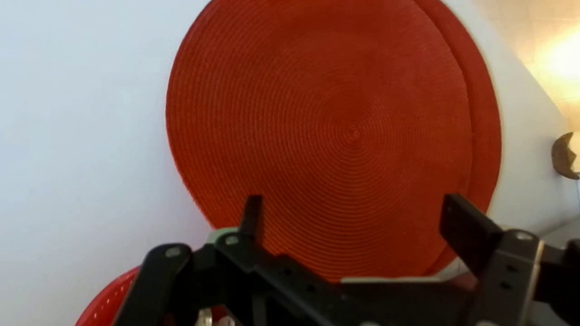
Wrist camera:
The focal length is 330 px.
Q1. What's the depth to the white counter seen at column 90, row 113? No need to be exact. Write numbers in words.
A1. twenty-six centimetres

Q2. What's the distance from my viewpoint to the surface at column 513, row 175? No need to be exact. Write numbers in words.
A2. forty-eight centimetres

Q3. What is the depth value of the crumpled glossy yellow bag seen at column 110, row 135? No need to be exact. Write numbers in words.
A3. not in view

